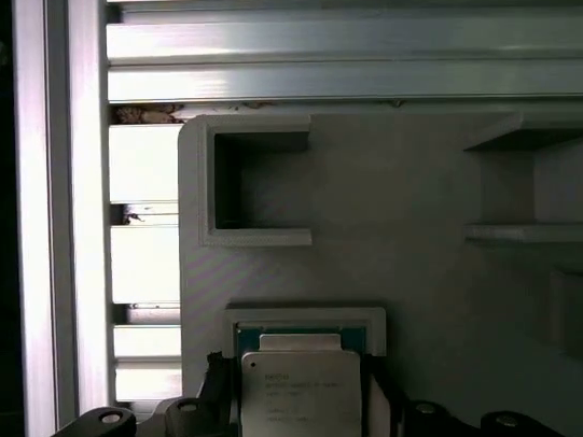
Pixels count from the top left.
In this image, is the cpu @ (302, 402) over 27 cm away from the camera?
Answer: nope
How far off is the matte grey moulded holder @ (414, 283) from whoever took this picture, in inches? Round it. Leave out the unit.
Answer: 6
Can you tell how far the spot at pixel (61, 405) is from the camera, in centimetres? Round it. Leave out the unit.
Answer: 17
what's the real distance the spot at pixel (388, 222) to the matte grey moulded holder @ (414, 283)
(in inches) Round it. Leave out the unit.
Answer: 1
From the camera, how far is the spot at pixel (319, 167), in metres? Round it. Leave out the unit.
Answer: 0.16
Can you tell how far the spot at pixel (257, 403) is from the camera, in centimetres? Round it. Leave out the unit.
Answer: 15
